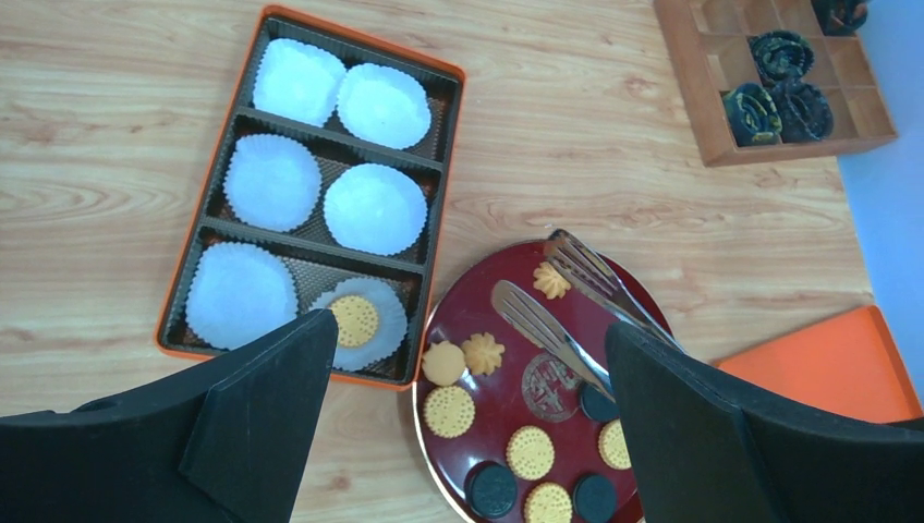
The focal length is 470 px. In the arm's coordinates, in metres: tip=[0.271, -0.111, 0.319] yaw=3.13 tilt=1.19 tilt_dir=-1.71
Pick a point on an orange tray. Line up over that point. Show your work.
Orange tray: at (445, 149)
Going straight down, the gripper lands at: (372, 375)
Error right in the image: about 0.051 m
Error up in the image: about 0.218 m
Image right, in the arm's axes = (cos(yaw), sin(yaw)) = (cos(3.13), sin(3.13)) = (-1.000, 0.012)
Image up, in the arm's axes = (-sin(yaw), cos(yaw)) = (-0.012, -1.000)
Move = error right * image right + error up * image up = 0.051 * (-1.000, 0.012) + 0.218 * (-0.012, -1.000) = (-0.054, -0.217) m
New position = tip + move = (0.271, -0.111) + (-0.054, -0.217) = (0.217, -0.328) m
Distance to move = sqrt((-0.054)^2 + (-0.217)^2) = 0.224 m
Lined up to begin with (within 0.02 m)? 0.224 >= 0.02, so no
